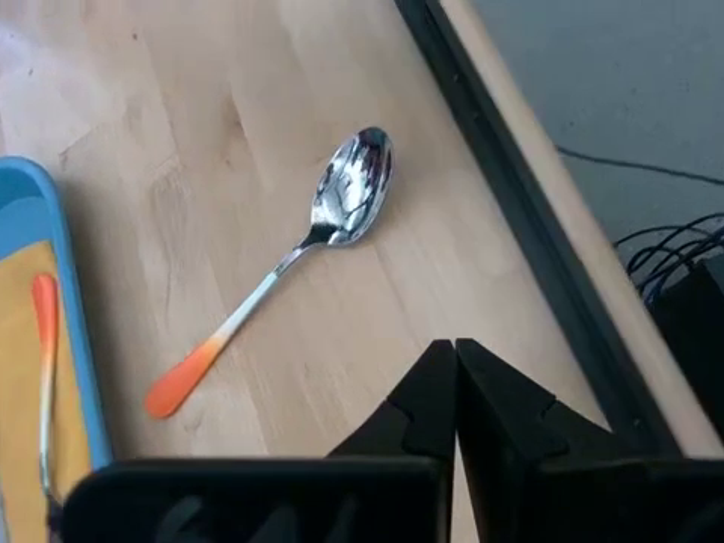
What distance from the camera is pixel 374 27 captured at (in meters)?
0.270

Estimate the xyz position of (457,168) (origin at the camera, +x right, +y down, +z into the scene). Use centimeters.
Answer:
(4.7, -5.1, 23.7)

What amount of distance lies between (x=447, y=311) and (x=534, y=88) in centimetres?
99.1

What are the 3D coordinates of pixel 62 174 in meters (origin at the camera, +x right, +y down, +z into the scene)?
(-0.206, -0.067, 0.353)

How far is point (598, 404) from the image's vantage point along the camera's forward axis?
19.2 centimetres

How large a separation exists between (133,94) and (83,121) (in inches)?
1.79

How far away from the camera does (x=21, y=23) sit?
1.322 feet

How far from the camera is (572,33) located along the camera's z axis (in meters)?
1.044

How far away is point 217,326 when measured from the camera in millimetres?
278

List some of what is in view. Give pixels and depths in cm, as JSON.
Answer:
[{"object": "metal spoon", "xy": [281, 272], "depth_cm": 26.0}]

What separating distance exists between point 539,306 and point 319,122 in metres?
0.156

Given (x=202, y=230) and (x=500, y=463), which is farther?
(x=202, y=230)

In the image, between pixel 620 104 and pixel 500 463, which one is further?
pixel 620 104

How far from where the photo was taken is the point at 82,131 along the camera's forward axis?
35.2 cm

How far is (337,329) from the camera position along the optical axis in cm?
24.8

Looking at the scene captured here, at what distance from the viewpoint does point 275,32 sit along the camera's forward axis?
0.299m

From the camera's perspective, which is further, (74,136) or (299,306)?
(74,136)

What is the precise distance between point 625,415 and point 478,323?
0.070m
